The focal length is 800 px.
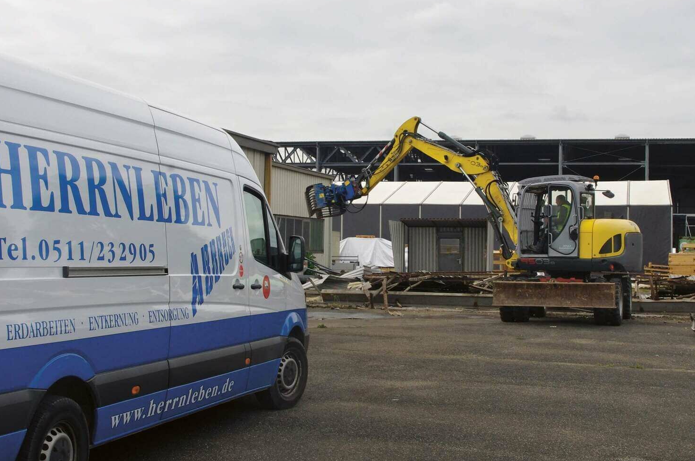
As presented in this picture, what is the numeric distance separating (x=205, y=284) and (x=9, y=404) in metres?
2.19

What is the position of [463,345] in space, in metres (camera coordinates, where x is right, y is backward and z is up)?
(1.91, -13.10, -1.90)

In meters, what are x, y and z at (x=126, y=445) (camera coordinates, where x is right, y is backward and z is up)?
(-1.86, -6.77, -1.81)

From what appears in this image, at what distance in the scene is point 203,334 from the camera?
6388 millimetres

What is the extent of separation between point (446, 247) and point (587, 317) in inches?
377

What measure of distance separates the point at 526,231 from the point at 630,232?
2241 millimetres

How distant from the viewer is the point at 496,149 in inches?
2134

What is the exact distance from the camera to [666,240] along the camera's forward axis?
132 feet

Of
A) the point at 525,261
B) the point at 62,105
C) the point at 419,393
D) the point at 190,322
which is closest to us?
the point at 62,105

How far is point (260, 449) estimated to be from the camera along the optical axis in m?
6.52

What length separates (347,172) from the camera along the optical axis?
56728 mm

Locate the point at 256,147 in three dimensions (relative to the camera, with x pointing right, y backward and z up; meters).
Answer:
(-2.82, -24.68, 2.56)

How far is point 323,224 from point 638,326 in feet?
55.7

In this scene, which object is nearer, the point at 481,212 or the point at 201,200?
the point at 201,200

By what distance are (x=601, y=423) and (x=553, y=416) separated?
0.48m

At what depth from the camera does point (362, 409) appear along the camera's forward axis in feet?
26.2

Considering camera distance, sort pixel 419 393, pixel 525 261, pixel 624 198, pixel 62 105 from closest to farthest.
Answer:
pixel 62 105, pixel 419 393, pixel 525 261, pixel 624 198

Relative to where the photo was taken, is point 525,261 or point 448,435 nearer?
point 448,435

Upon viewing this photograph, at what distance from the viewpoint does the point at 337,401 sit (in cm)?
836

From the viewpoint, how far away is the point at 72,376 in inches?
195

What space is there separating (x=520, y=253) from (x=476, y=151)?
311 centimetres

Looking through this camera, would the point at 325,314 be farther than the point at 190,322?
Yes

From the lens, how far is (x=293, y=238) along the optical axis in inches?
309
